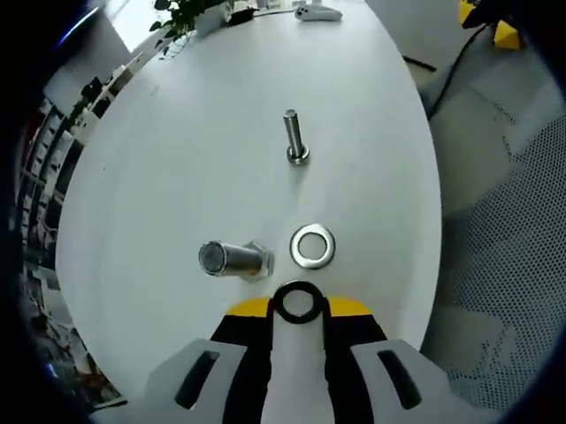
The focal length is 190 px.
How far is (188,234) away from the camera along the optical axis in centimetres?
17.2

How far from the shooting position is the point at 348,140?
0.178 metres

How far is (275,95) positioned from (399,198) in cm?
19.8

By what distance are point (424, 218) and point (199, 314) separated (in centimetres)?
23.4

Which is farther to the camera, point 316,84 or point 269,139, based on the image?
point 316,84

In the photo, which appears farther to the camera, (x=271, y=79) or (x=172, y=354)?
(x=271, y=79)

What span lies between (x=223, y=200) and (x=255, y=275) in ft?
0.266

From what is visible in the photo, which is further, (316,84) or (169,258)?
(316,84)

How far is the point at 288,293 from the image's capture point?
144 mm

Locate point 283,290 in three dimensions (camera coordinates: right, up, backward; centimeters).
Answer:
(-0.9, -6.0, -14.2)

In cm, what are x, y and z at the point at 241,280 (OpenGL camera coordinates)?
(-4.6, -5.7, -15.3)

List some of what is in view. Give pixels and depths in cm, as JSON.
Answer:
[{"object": "silver washer", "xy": [313, 246], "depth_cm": 15.3}, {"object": "dark washer", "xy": [297, 302], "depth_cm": 14.2}, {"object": "thin threaded stud", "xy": [294, 137], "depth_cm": 13.7}, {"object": "white table", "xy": [159, 176], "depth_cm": 20.3}, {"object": "thick bolt", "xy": [232, 260], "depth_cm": 9.6}]

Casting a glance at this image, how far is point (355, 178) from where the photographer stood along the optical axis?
0.165m

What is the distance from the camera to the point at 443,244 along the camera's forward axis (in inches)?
5.59

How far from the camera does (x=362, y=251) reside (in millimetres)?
147

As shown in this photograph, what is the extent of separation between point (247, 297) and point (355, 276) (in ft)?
0.305

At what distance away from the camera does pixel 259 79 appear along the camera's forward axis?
0.231 metres

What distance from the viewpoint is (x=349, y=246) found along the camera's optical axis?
150 millimetres
